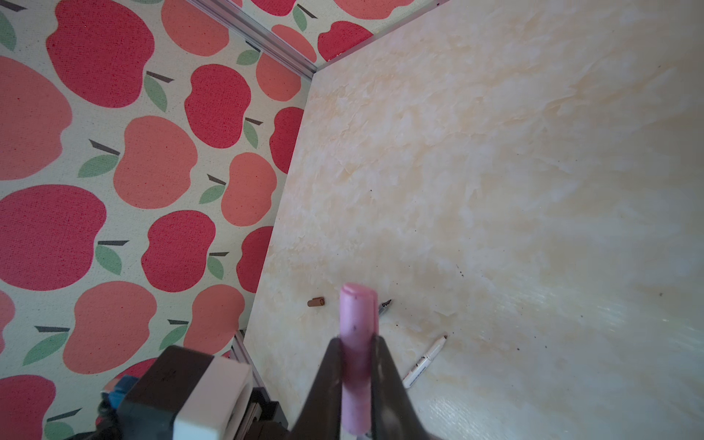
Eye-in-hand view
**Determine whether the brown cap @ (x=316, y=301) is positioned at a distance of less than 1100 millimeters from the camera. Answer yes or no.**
Yes.

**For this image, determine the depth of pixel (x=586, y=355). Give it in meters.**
0.189 meters.

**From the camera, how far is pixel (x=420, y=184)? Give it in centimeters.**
33.9 centimeters.

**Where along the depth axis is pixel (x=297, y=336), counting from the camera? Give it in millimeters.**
474 millimeters.

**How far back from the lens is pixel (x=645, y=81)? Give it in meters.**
0.197 meters.

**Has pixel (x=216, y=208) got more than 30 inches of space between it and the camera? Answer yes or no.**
No.

